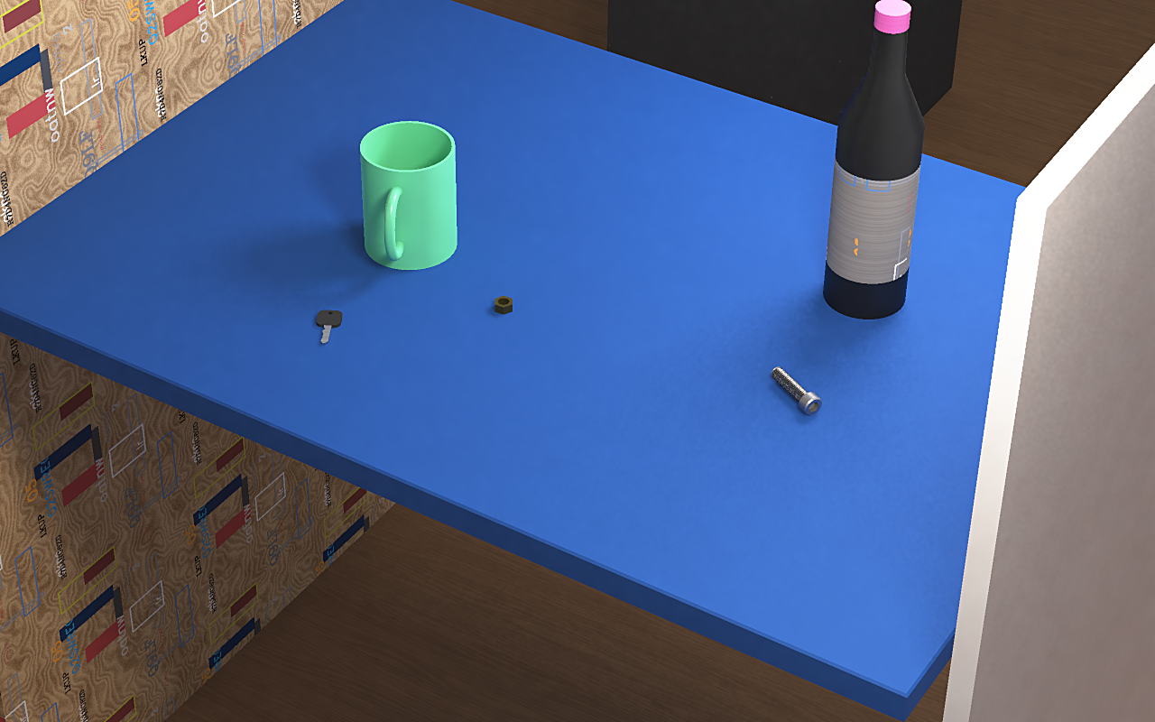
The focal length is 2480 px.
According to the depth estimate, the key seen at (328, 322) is 2.24 meters from the camera.
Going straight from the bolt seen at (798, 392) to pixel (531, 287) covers 0.29 meters.
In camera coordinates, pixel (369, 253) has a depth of 2.33 meters.
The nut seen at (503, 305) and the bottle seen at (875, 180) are 0.36 meters apart.
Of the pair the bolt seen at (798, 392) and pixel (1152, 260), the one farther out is the bolt seen at (798, 392).
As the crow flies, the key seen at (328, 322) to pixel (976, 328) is 0.59 meters.
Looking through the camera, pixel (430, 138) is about 2.32 meters away.
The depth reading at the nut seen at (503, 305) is 2.26 meters.
